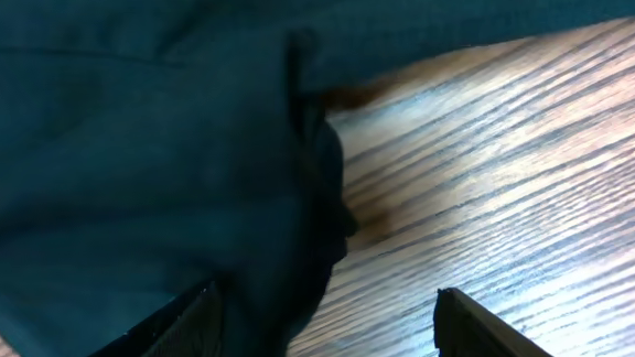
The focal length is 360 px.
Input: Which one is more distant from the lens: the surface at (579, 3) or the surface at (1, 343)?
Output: The surface at (1, 343)
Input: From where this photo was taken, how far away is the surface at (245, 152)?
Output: About 11.8 centimetres
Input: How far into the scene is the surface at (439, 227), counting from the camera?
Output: About 12.4 centimetres
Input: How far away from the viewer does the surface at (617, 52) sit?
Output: About 10.8 centimetres
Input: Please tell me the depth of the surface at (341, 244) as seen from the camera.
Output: About 13.0 centimetres
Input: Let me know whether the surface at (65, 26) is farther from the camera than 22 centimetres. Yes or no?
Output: No
